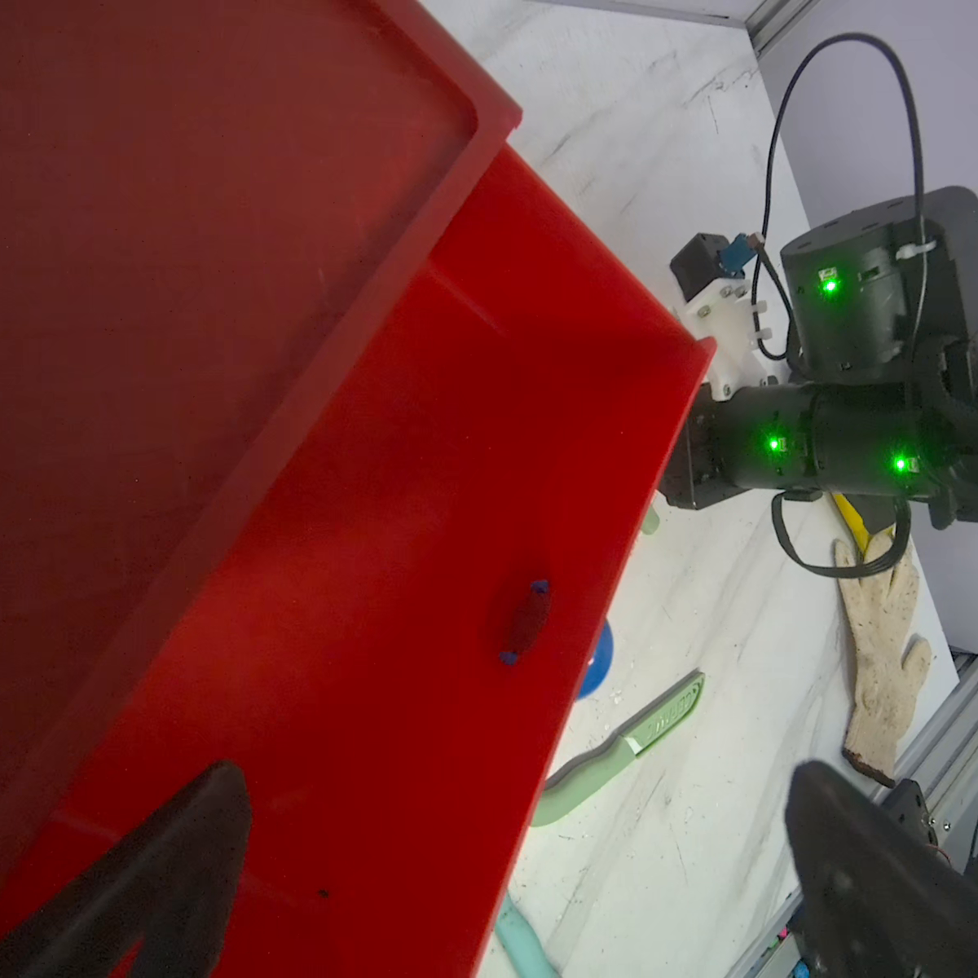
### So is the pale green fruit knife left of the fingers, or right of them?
right

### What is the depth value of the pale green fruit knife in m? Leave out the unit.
0.363

